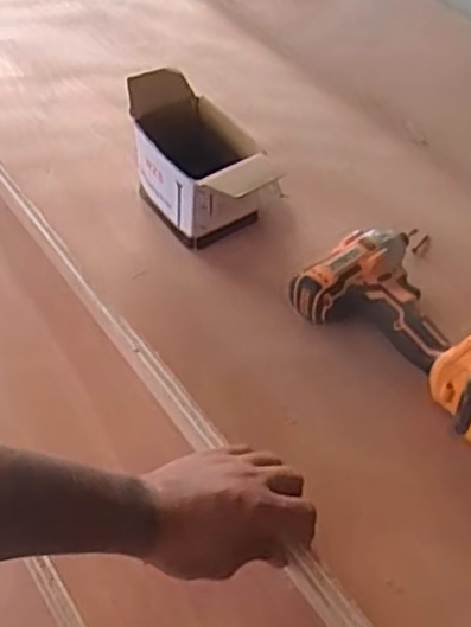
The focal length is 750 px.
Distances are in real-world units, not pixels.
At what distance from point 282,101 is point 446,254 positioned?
347 millimetres

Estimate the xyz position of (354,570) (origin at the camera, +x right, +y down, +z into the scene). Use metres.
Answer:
(0.092, 0.200, 0.609)

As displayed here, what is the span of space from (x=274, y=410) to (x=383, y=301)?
155 mm

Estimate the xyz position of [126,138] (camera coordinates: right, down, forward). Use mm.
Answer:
(-144, -231, 974)

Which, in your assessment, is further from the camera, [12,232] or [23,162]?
[23,162]

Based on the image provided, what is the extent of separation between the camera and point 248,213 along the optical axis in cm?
84.8

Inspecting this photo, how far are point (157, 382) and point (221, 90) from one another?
56.3 cm

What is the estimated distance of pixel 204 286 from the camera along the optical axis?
802mm

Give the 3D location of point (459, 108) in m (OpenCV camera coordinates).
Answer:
(0.297, -0.273, 0.992)

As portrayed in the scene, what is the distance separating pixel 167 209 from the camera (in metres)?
0.849

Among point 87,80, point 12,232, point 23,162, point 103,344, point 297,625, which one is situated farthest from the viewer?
point 87,80

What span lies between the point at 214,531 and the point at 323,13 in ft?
2.864

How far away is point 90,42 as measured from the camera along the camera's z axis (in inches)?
44.49

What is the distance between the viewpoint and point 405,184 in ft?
3.006

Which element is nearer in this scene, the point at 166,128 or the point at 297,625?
the point at 297,625

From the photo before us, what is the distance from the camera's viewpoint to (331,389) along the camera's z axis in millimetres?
719

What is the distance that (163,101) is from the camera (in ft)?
2.832

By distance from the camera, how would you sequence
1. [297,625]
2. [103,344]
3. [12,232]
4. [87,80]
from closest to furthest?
[297,625] < [103,344] < [12,232] < [87,80]

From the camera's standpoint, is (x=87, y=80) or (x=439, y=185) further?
(x=87, y=80)

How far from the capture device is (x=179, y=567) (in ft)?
1.798

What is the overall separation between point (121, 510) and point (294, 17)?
2.977ft

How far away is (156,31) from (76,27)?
12.9 centimetres

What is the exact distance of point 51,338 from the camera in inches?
28.91
